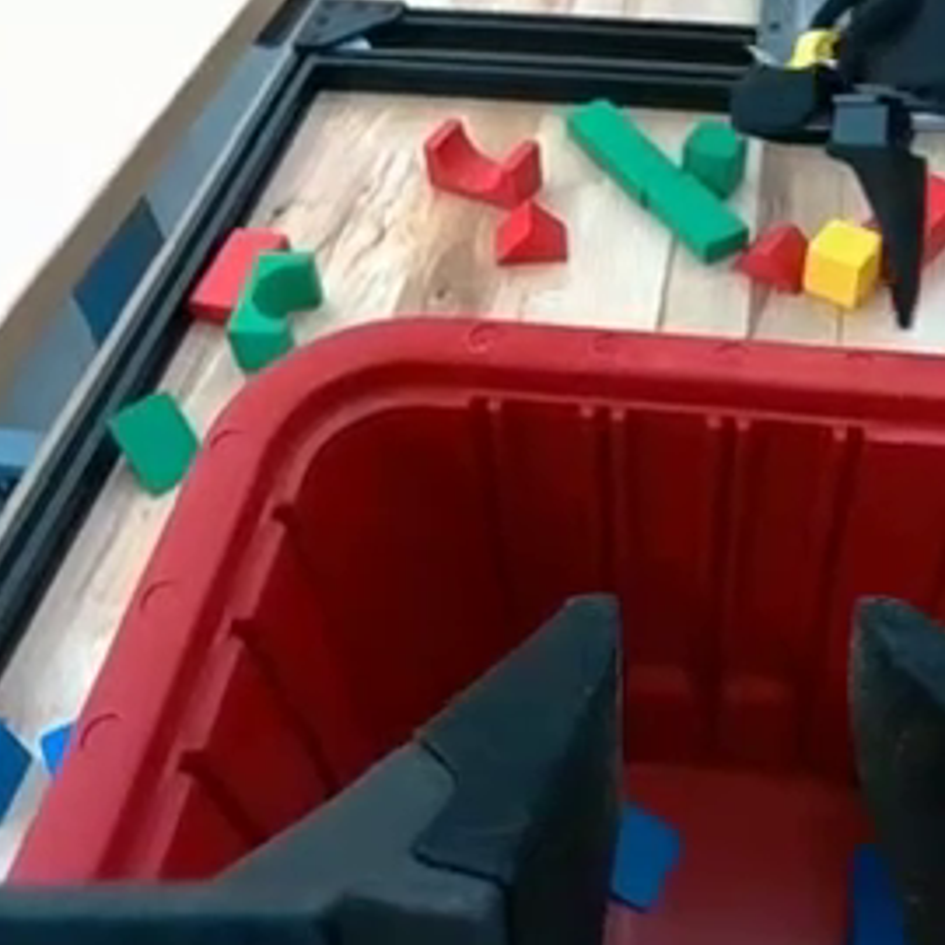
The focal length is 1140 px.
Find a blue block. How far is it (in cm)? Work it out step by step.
Pixel: (642, 880)
Endpoints: (635, 908), (653, 816)
Size in pixels = √((653 − 635)² + (908 − 816)²) = 94 px
Real size ≈ 3.2 cm
Depth = focal length × real size / size in pixels = 1140 × 3.2 / 94 = 38.8 cm
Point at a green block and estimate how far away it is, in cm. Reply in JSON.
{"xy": [666, 190], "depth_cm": 63.3}
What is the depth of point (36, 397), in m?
0.567
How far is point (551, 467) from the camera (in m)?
0.310
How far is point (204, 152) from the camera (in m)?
0.684
